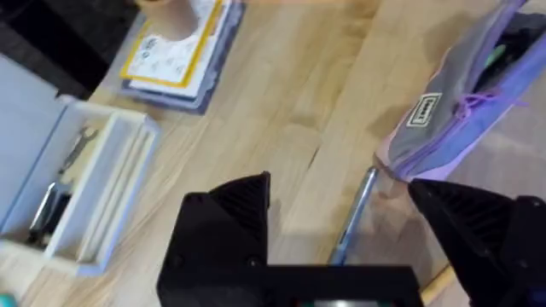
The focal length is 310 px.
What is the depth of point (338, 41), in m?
0.41
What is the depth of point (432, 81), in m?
0.31
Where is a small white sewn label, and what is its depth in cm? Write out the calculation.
Pixel: (421, 113)
Edge pixels: (415, 126), (432, 93)
Apparent size = √((432 − 415)² + (126 − 93)²) = 37 px
Real size ≈ 3.7 cm
Distance = focal length × real size / apparent size = 310 × 3.7 / 37 = 31.0 cm
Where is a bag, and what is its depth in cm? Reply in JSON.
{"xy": [450, 129], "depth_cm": 26.1}
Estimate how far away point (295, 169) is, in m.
0.35
